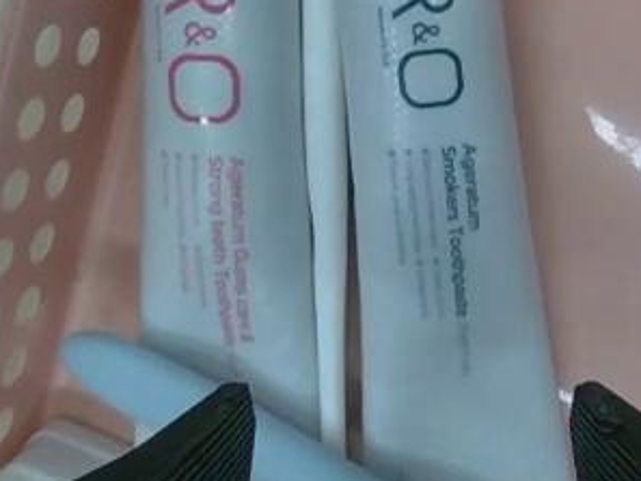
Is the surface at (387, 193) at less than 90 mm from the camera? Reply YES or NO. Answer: NO
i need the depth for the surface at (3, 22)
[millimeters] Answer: Around 168 mm
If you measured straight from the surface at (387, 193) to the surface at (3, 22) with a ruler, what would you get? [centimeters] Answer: Around 7.7 cm
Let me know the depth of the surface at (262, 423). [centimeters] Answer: Around 20.7 cm
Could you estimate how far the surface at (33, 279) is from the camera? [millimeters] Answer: Around 212 mm
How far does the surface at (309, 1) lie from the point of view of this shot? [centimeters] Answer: Around 18.9 cm
